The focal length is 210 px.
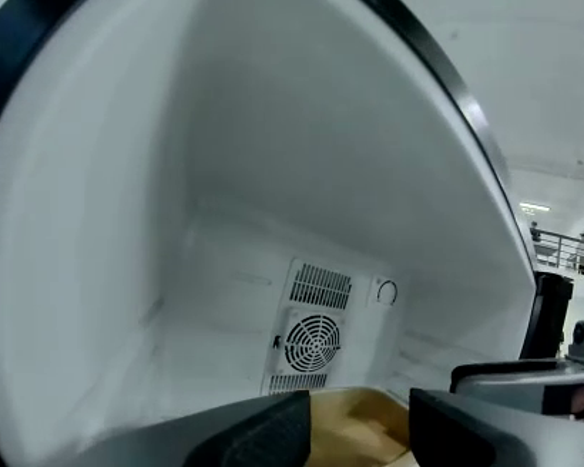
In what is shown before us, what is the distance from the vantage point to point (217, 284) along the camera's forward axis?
0.745 ft

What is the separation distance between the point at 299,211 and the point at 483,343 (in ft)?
0.963

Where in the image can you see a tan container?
(356,432)

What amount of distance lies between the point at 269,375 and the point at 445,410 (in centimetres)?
24.1

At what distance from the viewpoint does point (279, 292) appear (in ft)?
0.831

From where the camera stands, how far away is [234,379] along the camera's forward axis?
223 millimetres

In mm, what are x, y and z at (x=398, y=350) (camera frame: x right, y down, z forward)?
(177, 202, 302)

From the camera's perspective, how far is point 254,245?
0.803 feet

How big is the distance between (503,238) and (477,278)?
157 millimetres

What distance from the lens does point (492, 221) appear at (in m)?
0.090

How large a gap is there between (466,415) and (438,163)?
0.097 m

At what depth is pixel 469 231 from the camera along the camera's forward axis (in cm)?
11.4

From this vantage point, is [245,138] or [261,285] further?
[261,285]

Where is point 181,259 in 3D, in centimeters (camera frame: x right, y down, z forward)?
(-10.8, 2.2, 21.2)

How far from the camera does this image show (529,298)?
15.6 centimetres

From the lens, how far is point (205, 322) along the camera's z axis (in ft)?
0.719

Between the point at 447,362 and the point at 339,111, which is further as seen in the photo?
the point at 447,362

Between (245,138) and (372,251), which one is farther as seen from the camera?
(372,251)
